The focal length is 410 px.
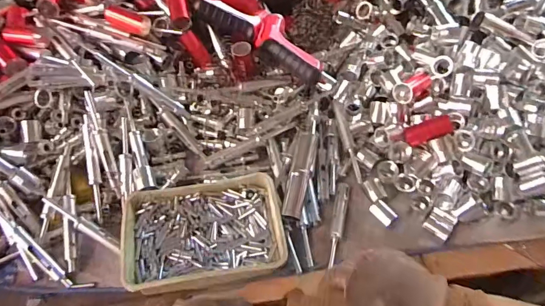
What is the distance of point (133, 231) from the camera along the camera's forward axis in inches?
20.98

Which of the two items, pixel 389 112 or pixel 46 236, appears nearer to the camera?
pixel 46 236

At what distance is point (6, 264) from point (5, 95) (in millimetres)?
227

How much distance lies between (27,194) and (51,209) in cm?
4.5

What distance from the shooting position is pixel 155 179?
0.586 metres

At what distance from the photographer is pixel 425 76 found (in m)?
0.616

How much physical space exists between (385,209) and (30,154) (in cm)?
49.9

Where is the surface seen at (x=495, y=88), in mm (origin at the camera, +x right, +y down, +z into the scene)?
(321, -92, 590)

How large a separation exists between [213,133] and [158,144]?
0.281 feet

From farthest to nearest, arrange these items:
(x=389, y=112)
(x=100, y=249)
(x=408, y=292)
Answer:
(x=389, y=112) > (x=100, y=249) > (x=408, y=292)

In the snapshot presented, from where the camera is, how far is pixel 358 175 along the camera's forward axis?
0.597 meters

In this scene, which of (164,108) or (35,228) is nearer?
(35,228)

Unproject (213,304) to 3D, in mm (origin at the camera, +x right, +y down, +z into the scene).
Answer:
(-54, 141, 382)

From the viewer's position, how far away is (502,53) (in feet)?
2.029

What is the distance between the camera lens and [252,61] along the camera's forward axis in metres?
0.650

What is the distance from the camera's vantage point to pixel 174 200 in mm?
563

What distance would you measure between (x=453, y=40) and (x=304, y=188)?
32.4 centimetres

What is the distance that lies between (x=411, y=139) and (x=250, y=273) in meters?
0.294

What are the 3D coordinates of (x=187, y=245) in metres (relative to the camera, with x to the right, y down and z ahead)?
(-0.111, 0.120, 0.534)

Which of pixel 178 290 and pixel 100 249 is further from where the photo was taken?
pixel 100 249

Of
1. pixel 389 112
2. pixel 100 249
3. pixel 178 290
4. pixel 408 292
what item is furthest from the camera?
pixel 389 112

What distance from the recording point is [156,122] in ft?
2.102

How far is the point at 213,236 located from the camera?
54.6cm
